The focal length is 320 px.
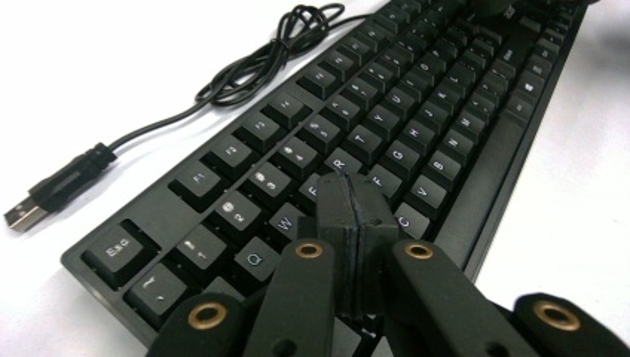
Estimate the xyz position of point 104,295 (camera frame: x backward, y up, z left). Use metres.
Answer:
(-0.108, -0.039, 0.071)

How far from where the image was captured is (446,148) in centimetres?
16.4

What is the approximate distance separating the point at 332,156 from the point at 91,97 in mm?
136

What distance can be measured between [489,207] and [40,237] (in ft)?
0.642

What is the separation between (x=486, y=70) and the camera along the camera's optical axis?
8.28 inches

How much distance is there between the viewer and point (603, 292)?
15.2 cm

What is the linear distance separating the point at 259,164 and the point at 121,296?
71 mm

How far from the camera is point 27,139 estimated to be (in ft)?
0.507

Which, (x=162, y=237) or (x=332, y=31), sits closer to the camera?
(x=162, y=237)

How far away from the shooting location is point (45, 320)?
11.6cm

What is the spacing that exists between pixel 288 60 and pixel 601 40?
28.3 centimetres

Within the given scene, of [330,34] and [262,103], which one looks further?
[330,34]

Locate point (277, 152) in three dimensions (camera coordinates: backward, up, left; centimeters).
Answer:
(-14.6, 1.2, 1.7)

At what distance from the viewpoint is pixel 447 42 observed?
21.5cm

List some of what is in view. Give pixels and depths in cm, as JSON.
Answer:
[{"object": "loose USB plug", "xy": [45, 197], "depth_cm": 13.2}]

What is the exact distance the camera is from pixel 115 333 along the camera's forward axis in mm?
117

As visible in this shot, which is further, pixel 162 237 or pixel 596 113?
pixel 596 113

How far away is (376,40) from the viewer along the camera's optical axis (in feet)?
0.660
